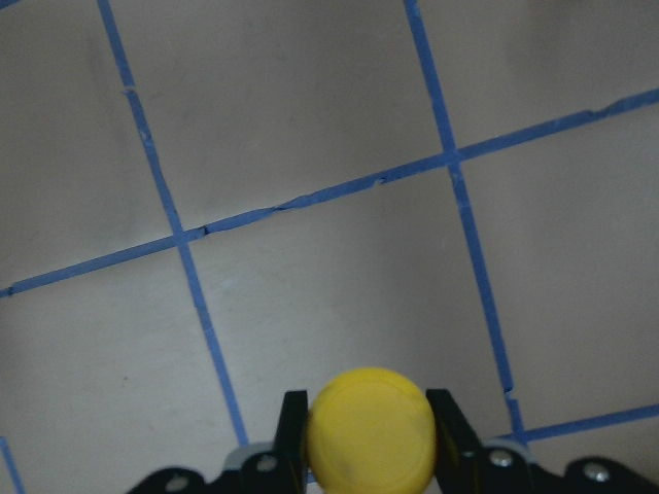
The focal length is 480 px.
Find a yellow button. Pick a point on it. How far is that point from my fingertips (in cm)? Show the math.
Where the fingertips would meet: pixel (366, 419), depth ≈ 16.0 cm
Yellow button: pixel (372, 445), depth ≈ 13.3 cm
Ahead = object depth - fingertip depth = 13.3 - 16.0 = -2.7 cm
Right of the fingertips ≈ 0.0 cm
Down from the fingertips ≈ -0.3 cm
Distance = sqrt(ahead^2 + right^2 + down^2) = sqrt((-2.7)^2 + 0.0^2 + (-0.3)^2) = 2.7 cm
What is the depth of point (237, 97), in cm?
39.5
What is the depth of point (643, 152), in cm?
35.8
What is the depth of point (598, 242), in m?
0.37
